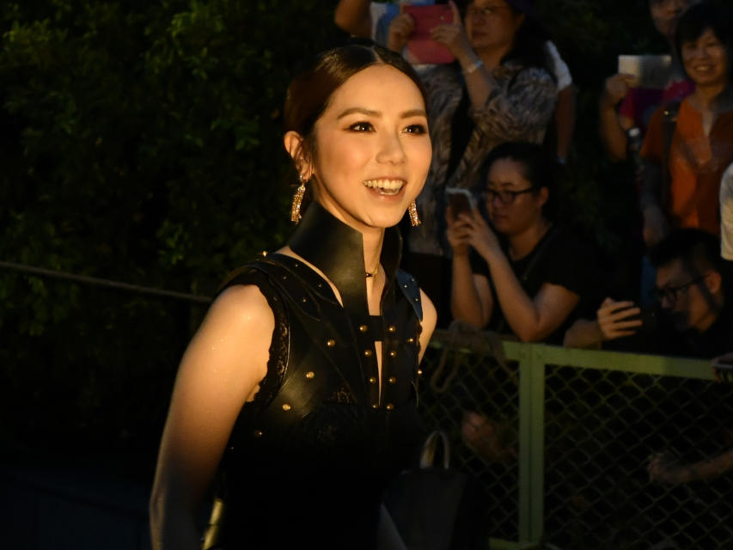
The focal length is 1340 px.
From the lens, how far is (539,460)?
4.76 m

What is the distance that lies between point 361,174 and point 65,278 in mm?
3546

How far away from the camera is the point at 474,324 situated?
16.9 ft

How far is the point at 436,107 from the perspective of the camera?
562 centimetres

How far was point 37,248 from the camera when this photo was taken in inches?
252

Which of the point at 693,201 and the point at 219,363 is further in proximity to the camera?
the point at 693,201

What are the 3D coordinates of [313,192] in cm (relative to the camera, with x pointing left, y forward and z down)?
(11, 276, -17)

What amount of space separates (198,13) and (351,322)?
3654mm

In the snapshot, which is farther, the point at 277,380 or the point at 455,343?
the point at 455,343

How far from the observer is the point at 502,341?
4846 millimetres

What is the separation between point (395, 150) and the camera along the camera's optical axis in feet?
8.55

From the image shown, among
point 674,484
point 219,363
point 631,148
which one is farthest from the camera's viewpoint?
point 631,148

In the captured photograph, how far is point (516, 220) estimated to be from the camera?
525 cm

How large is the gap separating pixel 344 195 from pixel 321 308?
23cm

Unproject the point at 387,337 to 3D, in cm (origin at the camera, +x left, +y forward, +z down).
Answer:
(-4, 270, 13)

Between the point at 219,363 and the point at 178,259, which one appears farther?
the point at 178,259

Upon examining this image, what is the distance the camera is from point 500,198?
5279 mm

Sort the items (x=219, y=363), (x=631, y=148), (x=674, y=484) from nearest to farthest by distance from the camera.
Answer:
(x=219, y=363) → (x=674, y=484) → (x=631, y=148)

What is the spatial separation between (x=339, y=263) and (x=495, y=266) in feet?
7.89

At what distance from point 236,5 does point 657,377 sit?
2695mm

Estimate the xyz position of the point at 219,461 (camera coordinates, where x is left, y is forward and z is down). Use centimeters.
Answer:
(27, 250, 35)

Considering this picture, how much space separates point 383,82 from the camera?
2.63 meters

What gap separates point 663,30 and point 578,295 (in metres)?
1.27
